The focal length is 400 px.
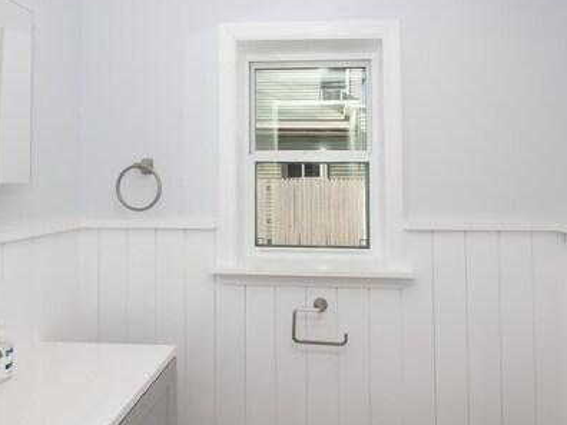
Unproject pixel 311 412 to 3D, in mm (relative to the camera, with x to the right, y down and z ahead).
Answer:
(115, 811, 1619)

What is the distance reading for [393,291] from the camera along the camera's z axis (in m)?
1.59

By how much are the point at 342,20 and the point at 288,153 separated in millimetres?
579

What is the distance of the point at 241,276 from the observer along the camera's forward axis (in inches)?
64.6

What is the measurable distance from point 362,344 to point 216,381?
0.62 m

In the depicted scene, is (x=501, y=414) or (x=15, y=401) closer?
(x=15, y=401)

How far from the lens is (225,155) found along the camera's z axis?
65.1 inches

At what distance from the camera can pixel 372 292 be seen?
5.26 feet

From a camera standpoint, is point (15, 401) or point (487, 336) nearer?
point (15, 401)

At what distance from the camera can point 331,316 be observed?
1.62 m

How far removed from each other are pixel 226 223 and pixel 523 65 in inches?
52.2

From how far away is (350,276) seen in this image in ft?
5.18

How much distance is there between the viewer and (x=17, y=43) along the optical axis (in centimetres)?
129

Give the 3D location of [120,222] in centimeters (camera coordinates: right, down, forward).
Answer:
(-68, 4, 170)

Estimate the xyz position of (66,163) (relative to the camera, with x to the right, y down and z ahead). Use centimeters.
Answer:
(-87, -19, 165)

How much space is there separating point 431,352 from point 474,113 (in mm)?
957

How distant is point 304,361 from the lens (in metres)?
1.63

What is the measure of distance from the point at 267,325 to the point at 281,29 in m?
1.20

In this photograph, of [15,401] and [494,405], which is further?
[494,405]

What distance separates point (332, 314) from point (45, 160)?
4.10ft

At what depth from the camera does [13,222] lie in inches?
53.8
